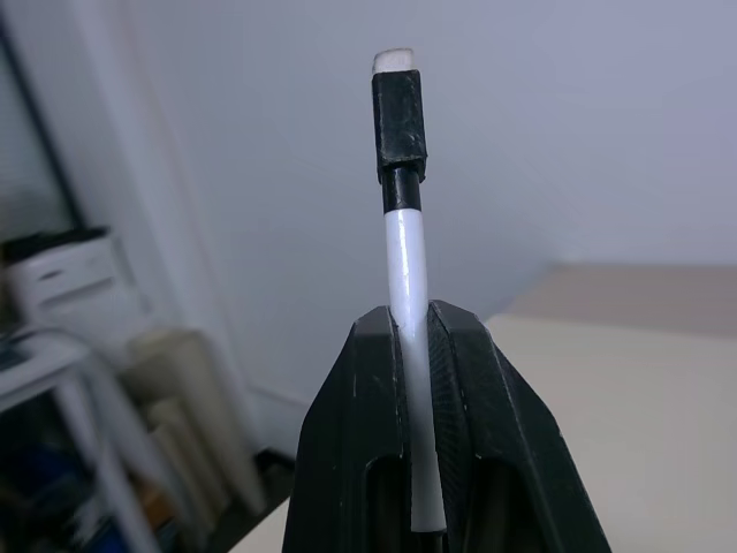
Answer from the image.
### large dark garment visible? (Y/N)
N

### Locate a black cap and estimate the distance from the camera (inches).
x=400, y=121, 4.2 inches

### distance from camera to the spot at x=445, y=320?
3.3 inches

